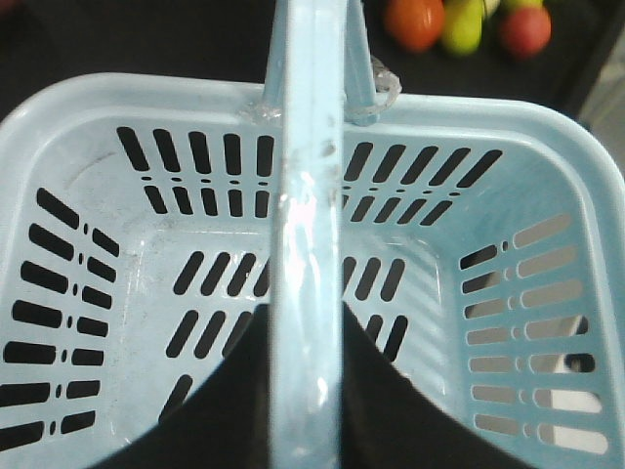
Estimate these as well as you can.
<question>Please tell me the depth of the surface at (349, 90) as seen from the camera. Reply in plain English.</question>
<answer>Seen from the camera, the surface at (349, 90) lies at a depth of 18.0 centimetres.</answer>
<question>Please tell me the depth of the surface at (152, 284) as seen from the camera. Reply in plain English.</question>
<answer>Seen from the camera, the surface at (152, 284) lies at a depth of 31.6 centimetres.</answer>
<question>Please tell me the depth of the surface at (205, 132) as seen from the camera. Reply in plain English.</question>
<answer>Seen from the camera, the surface at (205, 132) lies at a depth of 22.3 centimetres.</answer>
<question>Please tell me the depth of the surface at (594, 347) as seen from the camera. Reply in plain English.</question>
<answer>Seen from the camera, the surface at (594, 347) lies at a depth of 20.5 centimetres.</answer>
<question>Please tell me the depth of the surface at (302, 106) as seen from the camera. Reply in plain English.</question>
<answer>Seen from the camera, the surface at (302, 106) lies at a depth of 10.7 centimetres.</answer>
<question>Please tell me the depth of the surface at (120, 275) as seen from the camera. Reply in plain English.</question>
<answer>Seen from the camera, the surface at (120, 275) lies at a depth of 30.7 centimetres.</answer>
<question>Quick sanity check: the surface at (184, 51) more than 40 centimetres out from the camera?</question>
<answer>Yes.</answer>
